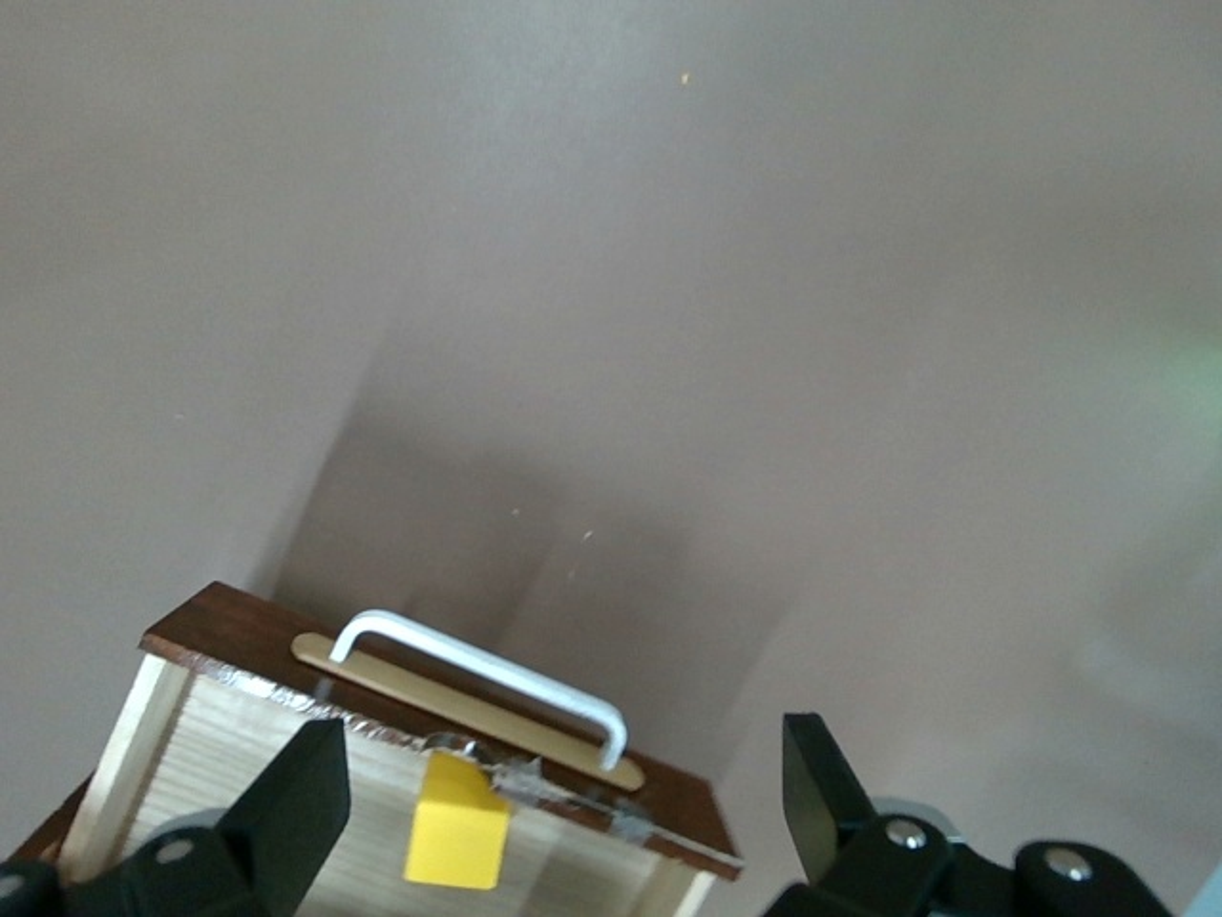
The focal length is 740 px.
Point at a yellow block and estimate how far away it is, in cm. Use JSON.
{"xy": [461, 830], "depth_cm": 38.9}
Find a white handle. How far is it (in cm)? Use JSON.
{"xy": [392, 625], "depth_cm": 38.7}
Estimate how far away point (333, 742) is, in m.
0.142
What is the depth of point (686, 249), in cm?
50.3
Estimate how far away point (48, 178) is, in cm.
45.9
